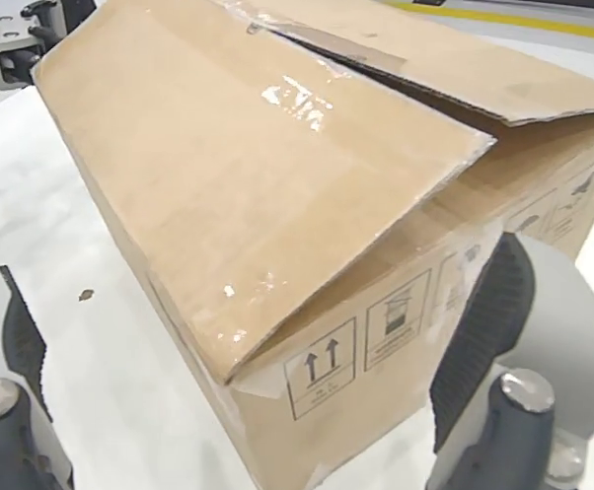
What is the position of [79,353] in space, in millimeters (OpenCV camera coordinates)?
(-168, 87, 362)

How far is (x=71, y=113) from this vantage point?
256 mm

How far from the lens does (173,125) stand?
216mm

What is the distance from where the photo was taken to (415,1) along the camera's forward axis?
2.250m

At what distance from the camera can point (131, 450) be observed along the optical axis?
31.0 cm

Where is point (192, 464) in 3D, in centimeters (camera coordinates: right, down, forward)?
(-6.6, 14.0, 30.1)

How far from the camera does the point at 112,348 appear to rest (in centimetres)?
36.1

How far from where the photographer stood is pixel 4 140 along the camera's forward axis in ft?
1.916

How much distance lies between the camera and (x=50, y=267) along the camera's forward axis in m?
0.425

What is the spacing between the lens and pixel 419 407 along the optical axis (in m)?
0.307

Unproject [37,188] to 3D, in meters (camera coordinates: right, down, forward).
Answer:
(-0.290, -0.056, 0.508)

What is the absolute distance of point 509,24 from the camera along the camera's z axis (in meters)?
2.022
